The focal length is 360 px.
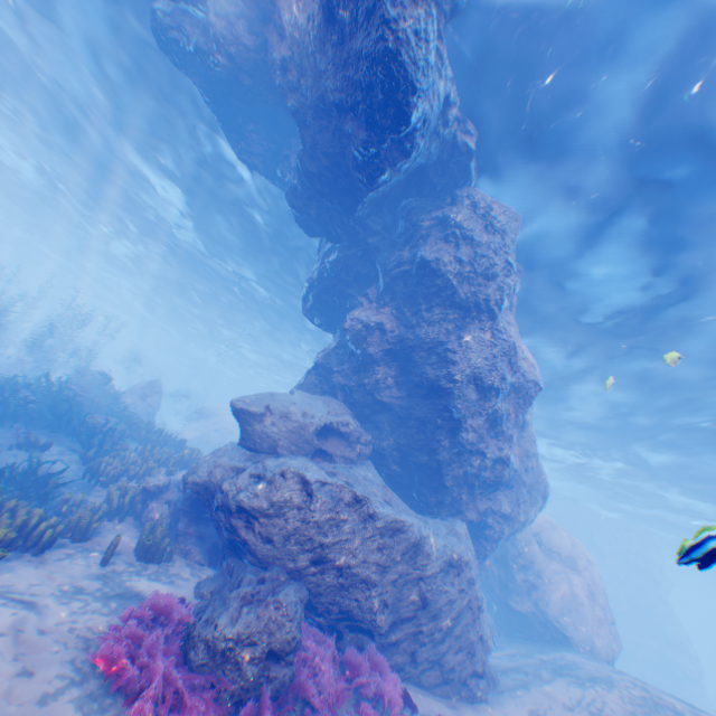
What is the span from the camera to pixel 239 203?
16828 millimetres

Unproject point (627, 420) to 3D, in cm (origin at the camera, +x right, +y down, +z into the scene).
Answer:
(1460, 337, 1942)

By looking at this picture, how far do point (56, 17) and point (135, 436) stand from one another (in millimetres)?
14842

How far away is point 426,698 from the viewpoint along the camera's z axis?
790cm

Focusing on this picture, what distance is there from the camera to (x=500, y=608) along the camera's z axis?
51.0 ft

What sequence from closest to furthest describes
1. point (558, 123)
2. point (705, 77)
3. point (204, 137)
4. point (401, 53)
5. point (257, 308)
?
point (401, 53), point (705, 77), point (558, 123), point (204, 137), point (257, 308)

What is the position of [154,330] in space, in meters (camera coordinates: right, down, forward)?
(-31.21, -4.21, 55.03)

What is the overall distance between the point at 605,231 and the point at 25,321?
1552 inches

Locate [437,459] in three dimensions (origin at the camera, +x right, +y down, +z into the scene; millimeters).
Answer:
(2254, 2852, 10086)

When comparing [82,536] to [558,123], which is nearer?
[82,536]

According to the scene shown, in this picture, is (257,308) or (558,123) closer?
(558,123)

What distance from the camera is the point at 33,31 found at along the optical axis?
42.5 ft

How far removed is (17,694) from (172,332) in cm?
5249

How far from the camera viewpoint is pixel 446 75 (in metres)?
7.75

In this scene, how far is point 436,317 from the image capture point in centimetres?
1024

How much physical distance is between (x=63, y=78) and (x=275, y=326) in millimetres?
18401

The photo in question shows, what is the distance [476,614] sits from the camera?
912cm

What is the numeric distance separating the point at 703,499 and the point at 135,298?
181 ft

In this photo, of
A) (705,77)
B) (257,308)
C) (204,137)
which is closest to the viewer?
(705,77)

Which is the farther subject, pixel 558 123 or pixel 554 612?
pixel 554 612

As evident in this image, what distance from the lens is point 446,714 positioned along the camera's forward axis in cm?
768

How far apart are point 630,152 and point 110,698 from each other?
13771 millimetres

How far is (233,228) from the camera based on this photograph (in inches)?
752
